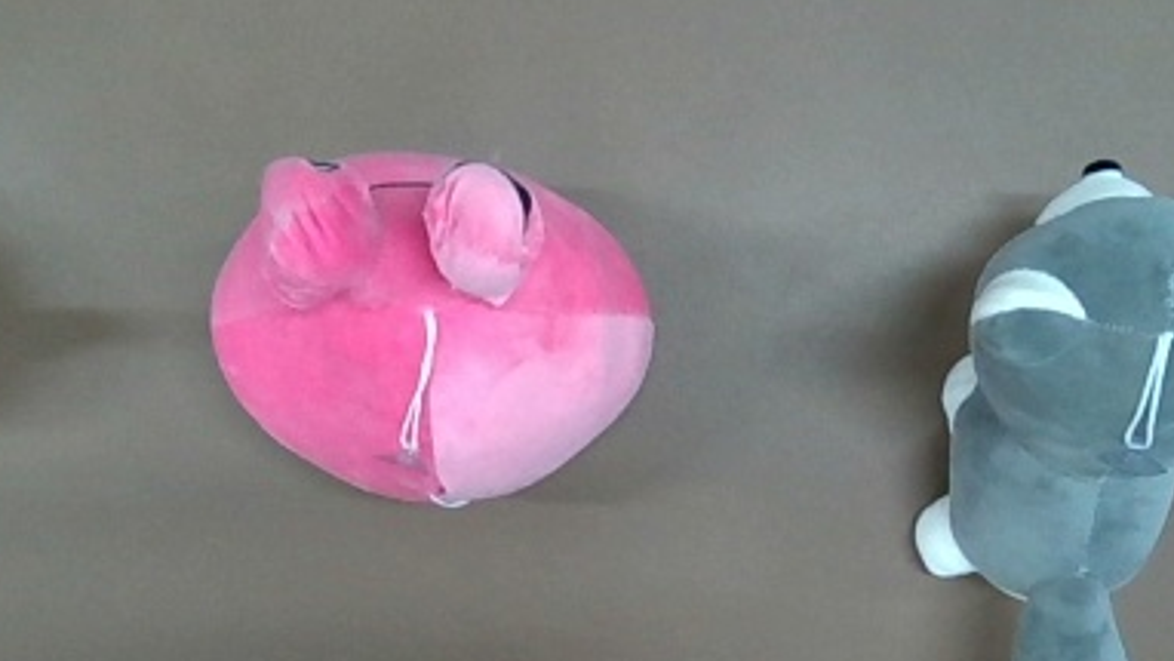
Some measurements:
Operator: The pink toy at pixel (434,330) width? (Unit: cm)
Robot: 17.3 centimeters
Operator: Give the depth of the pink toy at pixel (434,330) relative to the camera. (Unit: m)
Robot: 0.452 meters
